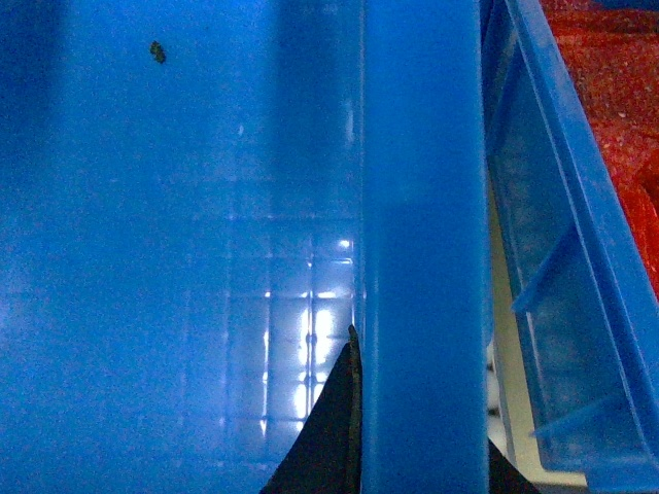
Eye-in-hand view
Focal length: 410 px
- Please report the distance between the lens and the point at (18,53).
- 0.248 m from the camera.
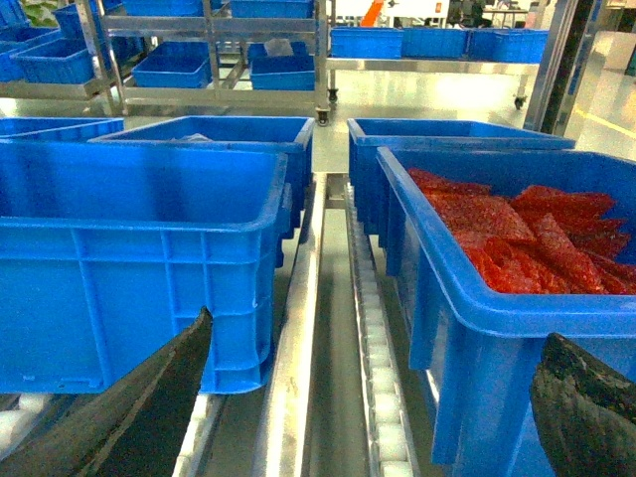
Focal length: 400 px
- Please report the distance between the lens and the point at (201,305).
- 0.311 m from the camera.
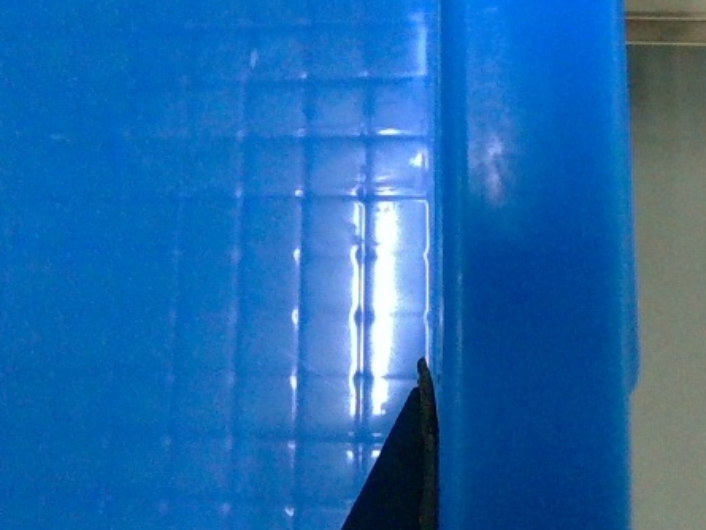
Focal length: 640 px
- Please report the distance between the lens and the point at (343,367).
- 0.208 m from the camera.
